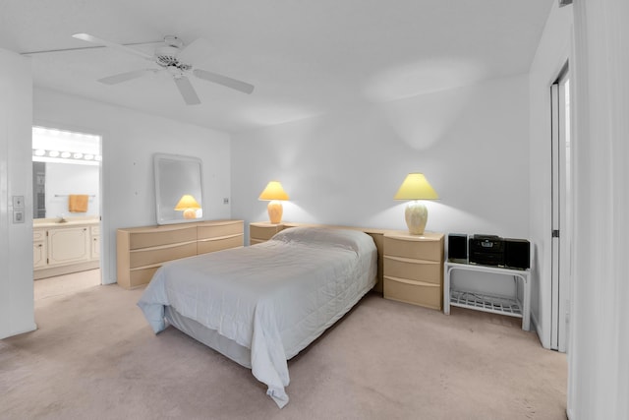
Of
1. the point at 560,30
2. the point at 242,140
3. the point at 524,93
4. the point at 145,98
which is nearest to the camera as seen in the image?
the point at 560,30

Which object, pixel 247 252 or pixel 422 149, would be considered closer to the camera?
pixel 247 252

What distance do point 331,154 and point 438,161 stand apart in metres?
1.46

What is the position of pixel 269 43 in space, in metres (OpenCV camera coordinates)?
(-0.36, -1.35, 2.13)

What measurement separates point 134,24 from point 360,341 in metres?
2.94

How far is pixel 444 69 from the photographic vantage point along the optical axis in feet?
8.42

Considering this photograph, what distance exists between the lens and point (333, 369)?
1.80 meters

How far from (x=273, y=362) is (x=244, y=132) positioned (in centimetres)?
424

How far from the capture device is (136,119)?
3.81 metres

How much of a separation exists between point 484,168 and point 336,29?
2.11 m

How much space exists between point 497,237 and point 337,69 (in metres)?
2.26

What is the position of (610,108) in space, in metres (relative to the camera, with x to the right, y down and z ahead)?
(0.90, -0.31, 0.79)

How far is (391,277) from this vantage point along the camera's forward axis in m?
2.94

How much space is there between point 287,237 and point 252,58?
1966 mm

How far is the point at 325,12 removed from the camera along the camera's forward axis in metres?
1.77

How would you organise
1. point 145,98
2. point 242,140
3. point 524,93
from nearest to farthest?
point 524,93 < point 145,98 < point 242,140

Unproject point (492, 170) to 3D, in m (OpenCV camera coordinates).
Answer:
(1.91, -0.42, 2.80)

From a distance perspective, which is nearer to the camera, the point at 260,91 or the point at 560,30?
the point at 560,30

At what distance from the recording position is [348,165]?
3730 mm

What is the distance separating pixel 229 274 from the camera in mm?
1950

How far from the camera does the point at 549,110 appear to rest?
1991mm

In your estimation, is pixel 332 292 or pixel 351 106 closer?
pixel 332 292

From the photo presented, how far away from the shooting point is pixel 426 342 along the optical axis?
6.97ft
